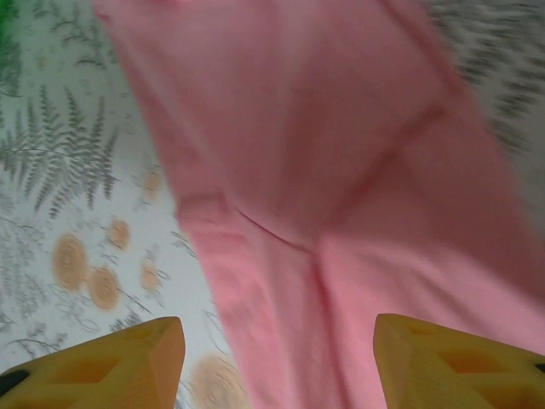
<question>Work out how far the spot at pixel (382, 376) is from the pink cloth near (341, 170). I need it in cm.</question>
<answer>8.2 centimeters</answer>
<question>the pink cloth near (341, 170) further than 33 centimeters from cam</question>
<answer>No</answer>
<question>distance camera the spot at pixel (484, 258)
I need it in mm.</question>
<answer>123 millimeters</answer>
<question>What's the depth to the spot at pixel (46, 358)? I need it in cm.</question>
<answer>6.9 centimeters</answer>
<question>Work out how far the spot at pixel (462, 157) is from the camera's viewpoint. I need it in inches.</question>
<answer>5.1 inches</answer>
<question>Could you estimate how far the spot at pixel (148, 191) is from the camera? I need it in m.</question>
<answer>0.205 meters</answer>
